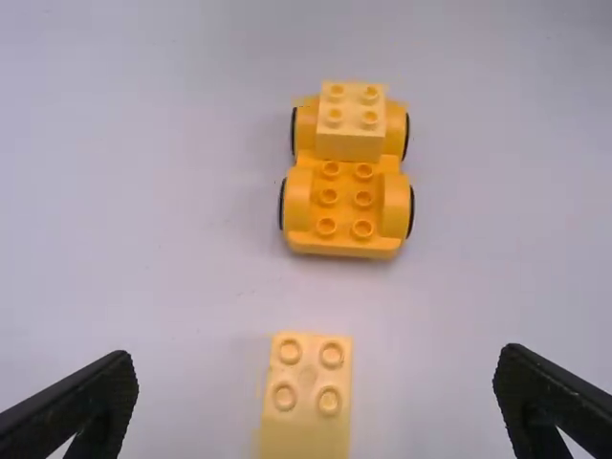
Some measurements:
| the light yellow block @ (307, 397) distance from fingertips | 0.045 metres |
